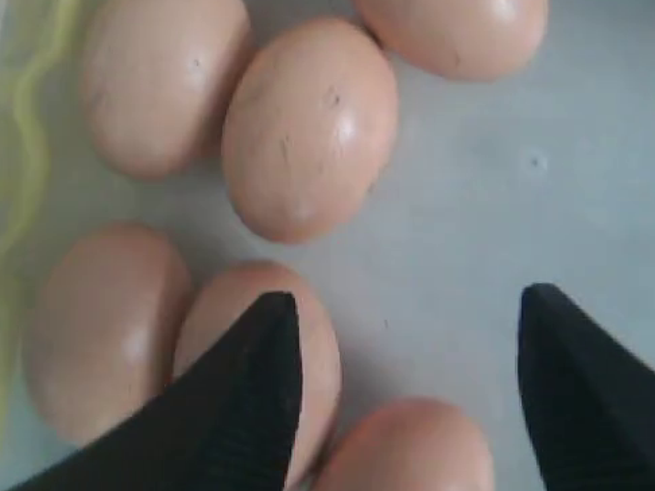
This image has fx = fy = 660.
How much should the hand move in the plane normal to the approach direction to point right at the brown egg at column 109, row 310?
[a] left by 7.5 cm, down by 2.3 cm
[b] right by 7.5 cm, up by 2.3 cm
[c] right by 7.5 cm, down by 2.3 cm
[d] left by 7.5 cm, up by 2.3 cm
[a] left by 7.5 cm, down by 2.3 cm
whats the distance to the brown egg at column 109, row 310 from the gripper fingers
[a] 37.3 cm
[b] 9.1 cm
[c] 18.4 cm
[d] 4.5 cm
[b] 9.1 cm
